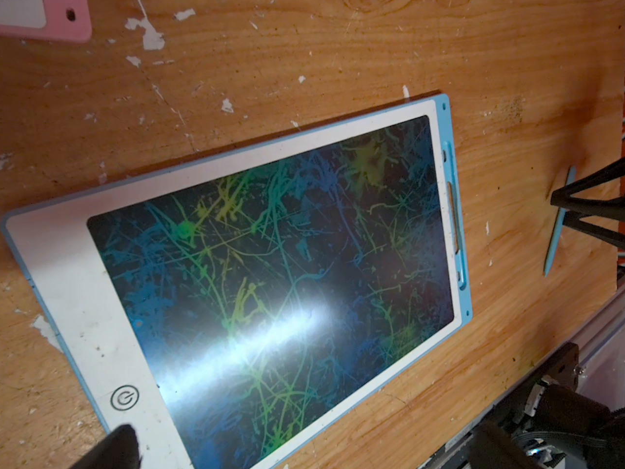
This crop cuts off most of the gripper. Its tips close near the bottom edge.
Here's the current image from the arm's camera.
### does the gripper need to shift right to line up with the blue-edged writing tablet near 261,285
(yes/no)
no

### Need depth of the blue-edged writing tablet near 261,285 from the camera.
20cm

